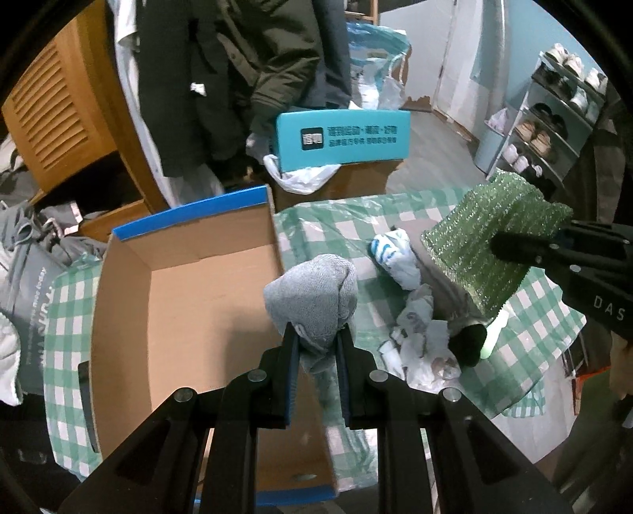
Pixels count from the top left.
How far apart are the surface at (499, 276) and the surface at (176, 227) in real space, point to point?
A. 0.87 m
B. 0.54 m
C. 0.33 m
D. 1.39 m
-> C
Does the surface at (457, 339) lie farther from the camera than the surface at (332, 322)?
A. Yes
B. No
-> A
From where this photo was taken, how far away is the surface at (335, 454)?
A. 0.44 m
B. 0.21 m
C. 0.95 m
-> B
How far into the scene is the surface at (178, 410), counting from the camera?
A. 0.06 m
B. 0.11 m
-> A
